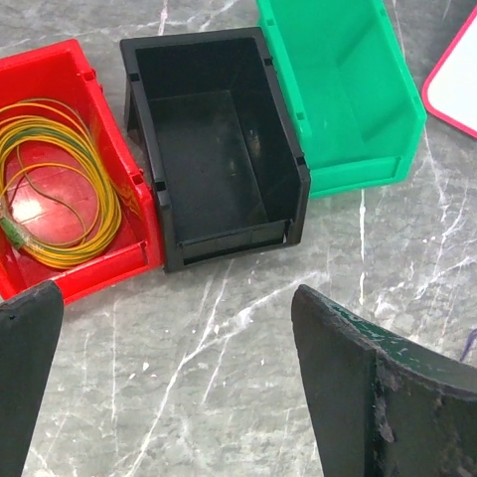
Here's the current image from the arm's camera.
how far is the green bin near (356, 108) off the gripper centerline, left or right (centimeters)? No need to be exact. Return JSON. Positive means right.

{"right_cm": 17}

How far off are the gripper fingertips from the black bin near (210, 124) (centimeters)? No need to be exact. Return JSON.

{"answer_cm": 29}

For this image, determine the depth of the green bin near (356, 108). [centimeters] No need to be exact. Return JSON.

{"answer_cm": 44}

